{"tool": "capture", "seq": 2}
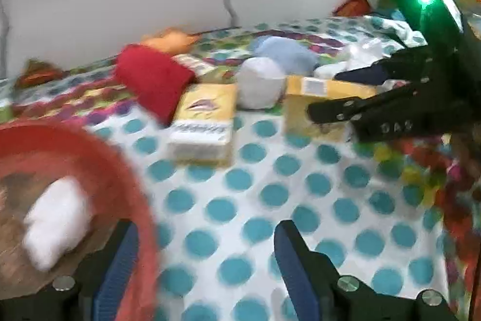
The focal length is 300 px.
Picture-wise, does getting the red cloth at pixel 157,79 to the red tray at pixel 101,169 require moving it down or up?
down
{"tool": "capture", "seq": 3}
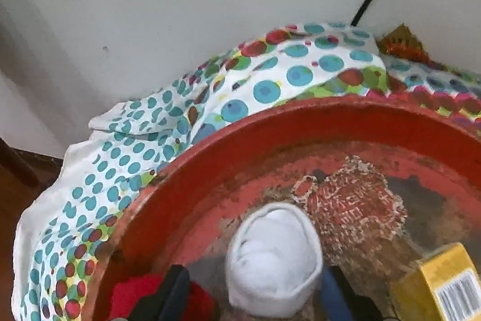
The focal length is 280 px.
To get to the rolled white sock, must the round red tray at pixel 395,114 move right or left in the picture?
left
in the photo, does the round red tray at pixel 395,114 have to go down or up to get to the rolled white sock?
down
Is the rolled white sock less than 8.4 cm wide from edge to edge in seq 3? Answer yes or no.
yes
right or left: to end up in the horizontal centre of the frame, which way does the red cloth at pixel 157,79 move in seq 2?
right
